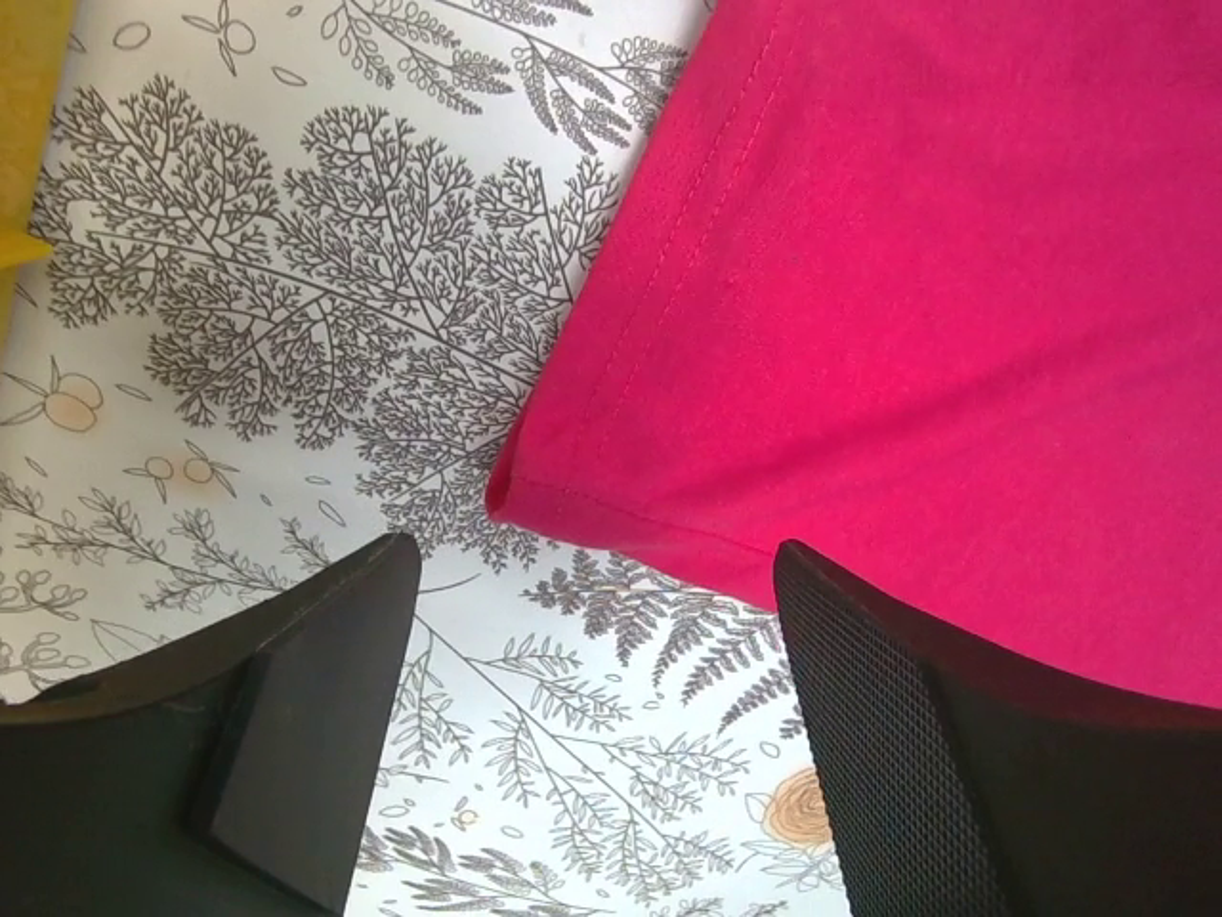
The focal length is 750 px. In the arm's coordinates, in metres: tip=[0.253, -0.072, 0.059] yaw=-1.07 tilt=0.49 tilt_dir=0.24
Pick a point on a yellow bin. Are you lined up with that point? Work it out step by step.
Yellow bin: at (31, 96)
Going straight down, the gripper lands at: (568, 471)
Error right in the image: about -0.102 m
Error up in the image: about 0.084 m
Image right, in the arm's axes = (cos(yaw), sin(yaw)) = (cos(-1.07), sin(-1.07)) = (0.480, -0.877)
Image up, in the arm's axes = (-sin(yaw), cos(yaw)) = (0.877, 0.480)
Move = error right * image right + error up * image up = -0.102 * (0.480, -0.877) + 0.084 * (0.877, 0.480) = (0.025, 0.130) m
Target = tip + move = (0.253, -0.072) + (0.025, 0.130) = (0.278, 0.058) m
Distance to move = sqrt(0.025^2 + 0.130^2) = 0.132 m
Lined up (within 0.02 m)? 0.132 >= 0.02, so no
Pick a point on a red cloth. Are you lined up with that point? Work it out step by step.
Red cloth: at (898, 319)
Going straight down, the gripper lands at: (568, 471)
Error right in the image: about 0.080 m
Error up in the image: about 0.037 m
Image right, in the arm's axes = (cos(yaw), sin(yaw)) = (cos(-1.07), sin(-1.07)) = (0.480, -0.877)
Image up, in the arm's axes = (-sin(yaw), cos(yaw)) = (0.877, 0.480)
Move = error right * image right + error up * image up = 0.080 * (0.480, -0.877) + 0.037 * (0.877, 0.480) = (0.071, -0.052) m
Target = tip + move = (0.253, -0.072) + (0.071, -0.052) = (0.324, -0.124) m
Distance to move = sqrt(0.071^2 + (-0.052)^2) = 0.088 m
Lined up (within 0.02 m)? 0.088 >= 0.02, so no
